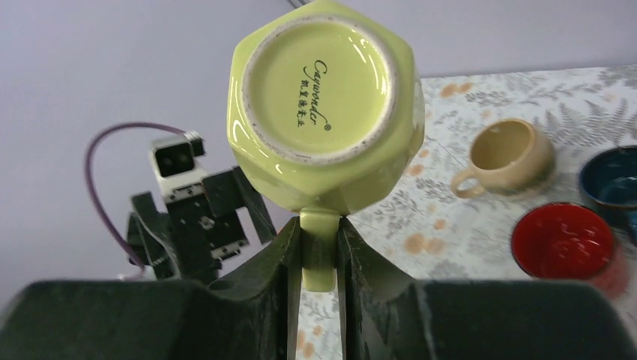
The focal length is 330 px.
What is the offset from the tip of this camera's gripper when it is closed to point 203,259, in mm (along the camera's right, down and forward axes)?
(-130, 65, 209)

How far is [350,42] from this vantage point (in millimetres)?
94

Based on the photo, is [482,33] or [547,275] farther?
[482,33]

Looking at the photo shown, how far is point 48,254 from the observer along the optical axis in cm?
69.7

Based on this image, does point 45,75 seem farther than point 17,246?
No

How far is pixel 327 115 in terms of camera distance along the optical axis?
0.301 ft

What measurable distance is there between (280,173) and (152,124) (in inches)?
28.83

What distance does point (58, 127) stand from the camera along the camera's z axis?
65.3 cm

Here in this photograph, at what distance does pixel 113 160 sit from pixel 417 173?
0.655 m

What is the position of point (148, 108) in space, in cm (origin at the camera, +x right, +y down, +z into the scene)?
(-38.5, -16.8, 71.6)

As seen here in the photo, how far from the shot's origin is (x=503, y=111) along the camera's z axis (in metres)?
0.565

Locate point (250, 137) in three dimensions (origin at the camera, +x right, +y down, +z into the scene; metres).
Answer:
(-0.021, -0.013, 0.094)

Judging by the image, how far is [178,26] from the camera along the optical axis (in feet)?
2.282

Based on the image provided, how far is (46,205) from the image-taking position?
0.674m

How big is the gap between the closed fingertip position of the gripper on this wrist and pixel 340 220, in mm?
20

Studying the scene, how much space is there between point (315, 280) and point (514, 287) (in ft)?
0.320

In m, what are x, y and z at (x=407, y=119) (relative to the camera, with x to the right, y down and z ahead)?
(0.024, -0.018, 0.091)

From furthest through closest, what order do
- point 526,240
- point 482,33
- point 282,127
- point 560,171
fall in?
point 482,33, point 560,171, point 526,240, point 282,127

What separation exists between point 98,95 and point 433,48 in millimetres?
708

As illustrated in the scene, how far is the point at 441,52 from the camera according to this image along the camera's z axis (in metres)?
0.679

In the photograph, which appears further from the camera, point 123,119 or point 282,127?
point 123,119

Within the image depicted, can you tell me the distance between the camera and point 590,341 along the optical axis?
0.098 ft

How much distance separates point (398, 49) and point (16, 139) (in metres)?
0.819

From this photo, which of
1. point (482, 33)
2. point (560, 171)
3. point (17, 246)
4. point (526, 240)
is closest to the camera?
point (526, 240)

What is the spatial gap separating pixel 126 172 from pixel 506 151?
2.491 feet

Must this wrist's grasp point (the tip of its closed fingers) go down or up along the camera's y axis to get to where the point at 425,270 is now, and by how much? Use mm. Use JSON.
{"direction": "down", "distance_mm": 120}

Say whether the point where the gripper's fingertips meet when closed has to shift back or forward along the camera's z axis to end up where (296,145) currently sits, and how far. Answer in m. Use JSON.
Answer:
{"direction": "back", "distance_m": 0.058}
